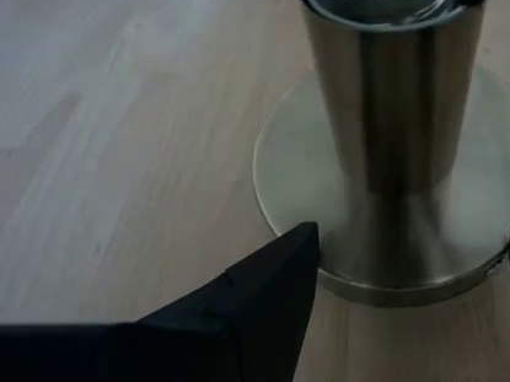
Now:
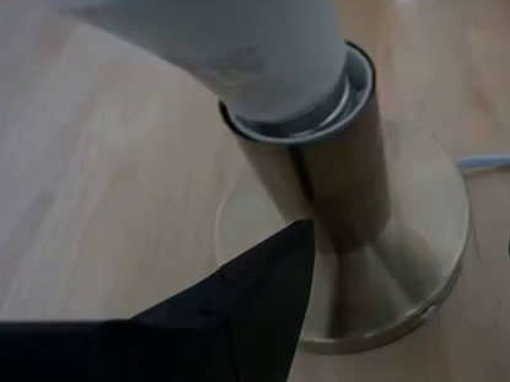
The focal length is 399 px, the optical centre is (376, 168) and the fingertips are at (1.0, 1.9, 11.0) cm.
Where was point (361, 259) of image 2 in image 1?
[408, 207]
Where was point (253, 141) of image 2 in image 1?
[322, 18]
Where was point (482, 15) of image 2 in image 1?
out of view
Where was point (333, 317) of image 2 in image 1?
[368, 263]
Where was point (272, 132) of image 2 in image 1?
[345, 12]
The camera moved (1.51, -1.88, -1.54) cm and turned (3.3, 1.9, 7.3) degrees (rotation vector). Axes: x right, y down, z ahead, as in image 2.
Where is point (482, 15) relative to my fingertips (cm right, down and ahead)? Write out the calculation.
Match in image 1: out of view, so can't triangulate
Depth ≈ 24.7 cm
Right of the camera = (x − centre x) × depth / focal length = (482 − 376) × 24.7 / 399 = 6.6 cm
Down from the camera = (y − centre y) × depth / focal length = (15 − 168) × 24.7 / 399 = -9.5 cm
Offset = (right, down, depth) − fingertips = (6.6, -9.5, 24.7) − (1.0, 1.9, 11.0) = (5.6, -11.4, 13.7) cm
Between the fingers? no
